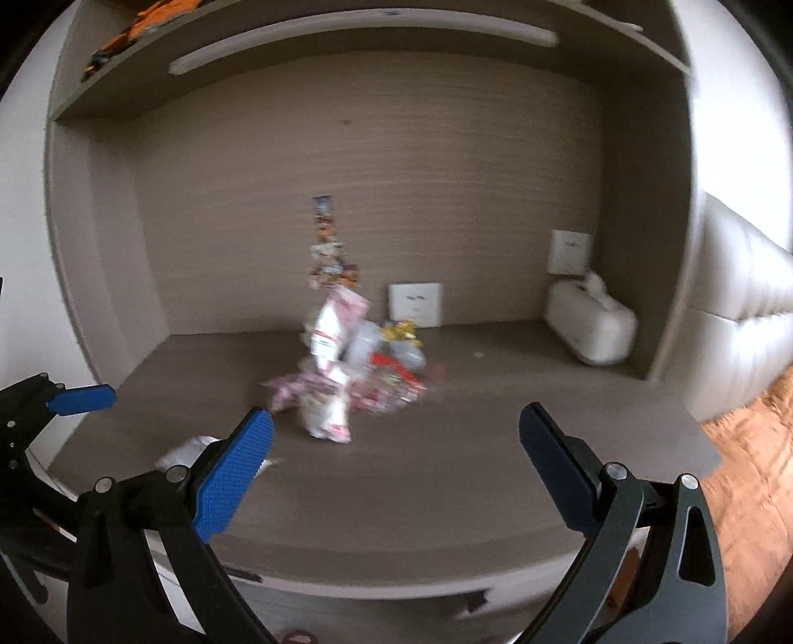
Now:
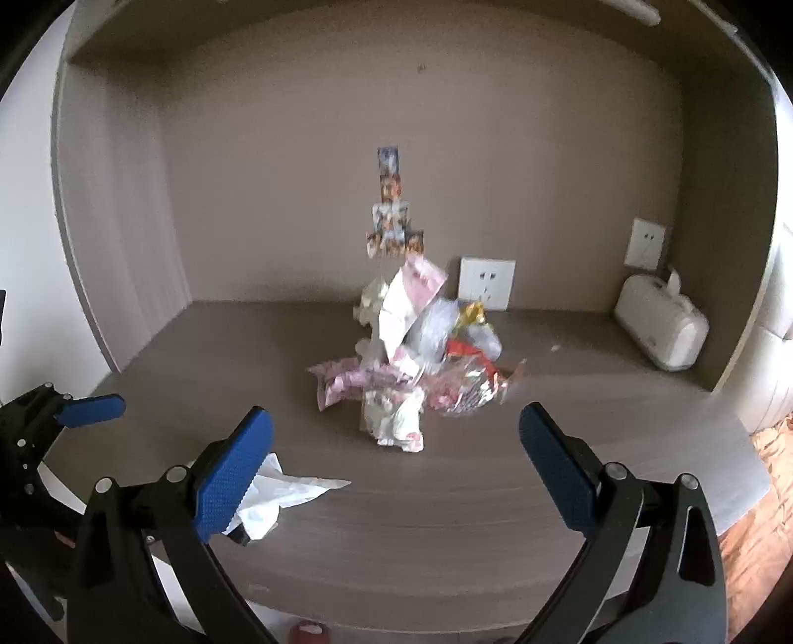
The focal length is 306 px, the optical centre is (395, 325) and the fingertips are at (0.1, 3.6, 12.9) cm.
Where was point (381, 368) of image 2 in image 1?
[314, 377]
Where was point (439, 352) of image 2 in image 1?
[365, 364]
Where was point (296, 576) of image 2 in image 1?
[247, 538]
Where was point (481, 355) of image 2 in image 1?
[399, 364]
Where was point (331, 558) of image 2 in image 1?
[279, 523]
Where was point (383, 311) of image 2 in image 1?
[317, 333]
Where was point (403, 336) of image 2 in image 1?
[337, 353]
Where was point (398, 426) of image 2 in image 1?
[326, 421]
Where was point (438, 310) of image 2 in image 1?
[363, 329]
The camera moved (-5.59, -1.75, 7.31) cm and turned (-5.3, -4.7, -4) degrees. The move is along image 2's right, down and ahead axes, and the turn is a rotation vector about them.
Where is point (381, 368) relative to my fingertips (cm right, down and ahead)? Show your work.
Match in image 1: (314, 377)
Lens distortion: too large to triangulate
Depth ≈ 29.2 cm
Right of the camera = (x − centre x) × depth ÷ focal length = (381 − 395) × 29.2 ÷ 306 = -1.3 cm
Down from the camera = (y − centre y) × depth ÷ focal length = (368 − 325) × 29.2 ÷ 306 = 4.1 cm
From the fingertips = (right, down, depth) − fingertips = (-1.3, 4.1, 29.2) − (0.1, 3.6, 12.9) = (-1.4, 0.5, 16.3) cm
Would the fingertips close on that exact spot? no
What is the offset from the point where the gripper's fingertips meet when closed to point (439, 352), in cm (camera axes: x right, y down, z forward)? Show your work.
Match in image 1: (365, 364)
Lens distortion: small
Corrected for the turn = (365, 364) rotated by (5.3, 4.7, 4) degrees = (389, 334)
Parallax in x = 389 − 439 = -50 px
Pixels from centre = 389 − 395 = -6 px
Depth = (focal length × move right − pixels from centre × move ahead) ÷ parallax = (306 × (-5.59) − (-6) × 7.31) ÷ (-50) = (-1710.54 − (-43.86)) ÷ (-50) = -1666.68 ÷ (-50) = 33.3 cm
Right of the camera = (x − centre x) × depth ÷ focal length = (439 − 395) × 33.3 ÷ 306 = 4.8 cm
Down from the camera = (y − centre y) × depth ÷ focal length = (352 − 325) × 33.3 ÷ 306 = 2.9 cm
From the fingertips = (right, down, depth) − fingertips = (4.8, 2.9, 33.3) − (0.1, 3.6, 12.9) = (4.7, -0.7, 20.4) cm
Would the fingertips close on that exact spot? no
